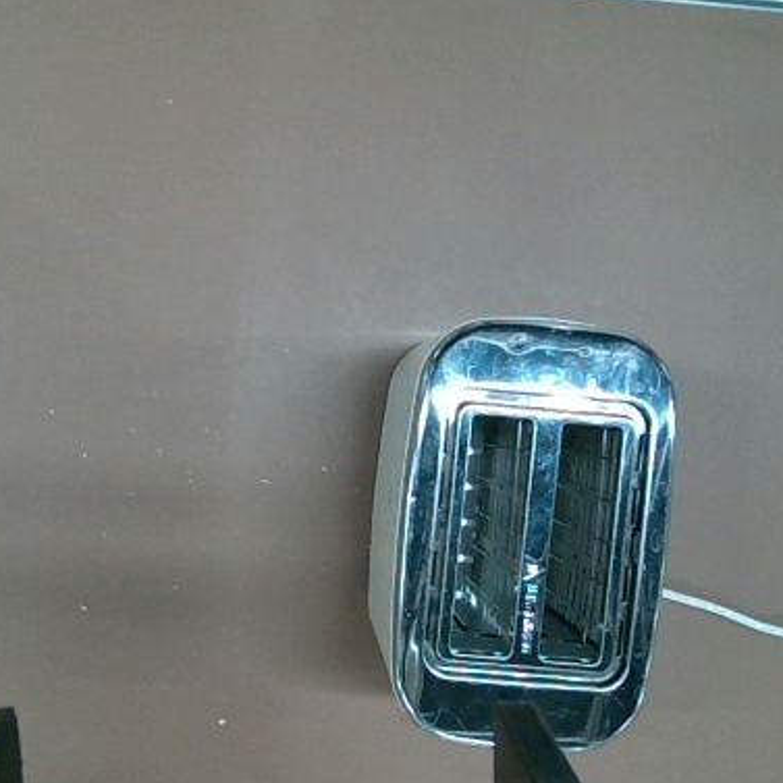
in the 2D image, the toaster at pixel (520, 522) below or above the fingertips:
above
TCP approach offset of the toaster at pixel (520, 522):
31 centimeters
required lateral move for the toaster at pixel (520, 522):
right
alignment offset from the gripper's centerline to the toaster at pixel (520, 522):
right by 14 centimeters / down by 3 centimeters
